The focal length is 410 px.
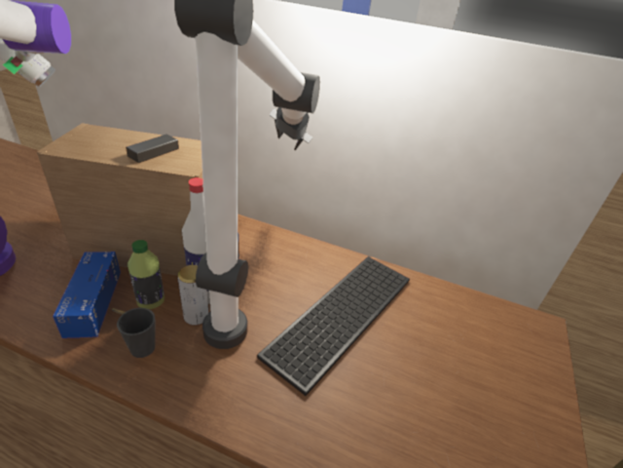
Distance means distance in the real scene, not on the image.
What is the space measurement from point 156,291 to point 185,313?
87 mm

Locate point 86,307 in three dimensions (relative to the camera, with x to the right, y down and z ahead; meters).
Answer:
(-0.451, 0.147, 0.812)

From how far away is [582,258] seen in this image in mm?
2265

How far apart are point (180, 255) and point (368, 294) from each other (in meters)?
0.460

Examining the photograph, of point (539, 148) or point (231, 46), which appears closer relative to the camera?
point (231, 46)

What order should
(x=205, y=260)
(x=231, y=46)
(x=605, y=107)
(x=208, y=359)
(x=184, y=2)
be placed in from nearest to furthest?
(x=184, y=2) → (x=231, y=46) → (x=205, y=260) → (x=208, y=359) → (x=605, y=107)

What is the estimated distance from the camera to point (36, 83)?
115.7 cm

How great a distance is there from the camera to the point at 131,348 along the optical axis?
0.786m

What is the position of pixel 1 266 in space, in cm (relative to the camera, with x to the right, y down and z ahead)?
(-71.7, 7.5, 93.8)

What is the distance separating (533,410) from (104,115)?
161.1cm

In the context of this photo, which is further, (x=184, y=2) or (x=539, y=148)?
(x=539, y=148)

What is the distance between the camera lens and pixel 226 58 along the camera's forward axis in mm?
537

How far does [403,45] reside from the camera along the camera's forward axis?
1.008 metres

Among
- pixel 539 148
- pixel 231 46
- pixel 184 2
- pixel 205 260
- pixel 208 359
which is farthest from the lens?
pixel 539 148

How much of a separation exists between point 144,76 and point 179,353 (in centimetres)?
97.3

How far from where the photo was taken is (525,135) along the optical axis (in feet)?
3.324

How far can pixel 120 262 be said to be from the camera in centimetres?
100.2

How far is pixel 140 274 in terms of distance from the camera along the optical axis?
84.6 centimetres

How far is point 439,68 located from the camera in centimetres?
100.6

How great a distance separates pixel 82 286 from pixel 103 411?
2.296 feet

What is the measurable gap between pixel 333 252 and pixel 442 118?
0.458 metres

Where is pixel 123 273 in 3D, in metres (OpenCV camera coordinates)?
(-0.460, 0.096, 0.990)

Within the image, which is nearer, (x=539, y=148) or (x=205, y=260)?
(x=205, y=260)
